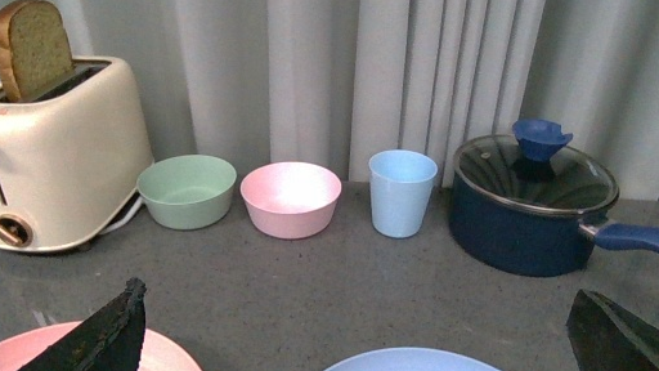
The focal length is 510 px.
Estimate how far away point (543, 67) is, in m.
0.608
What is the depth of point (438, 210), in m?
0.628
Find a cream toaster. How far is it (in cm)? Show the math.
Location: (50, 164)
Edge pixels: (37, 100), (84, 243)
Span in the image = √((84 - 37)² + (243 - 100)²) = 151 px
True span ≈ 15.4 cm
Distance from the camera = focal length × true span / span in the image = 510 × 15.4 / 151 = 52.0 cm
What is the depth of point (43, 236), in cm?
51.9
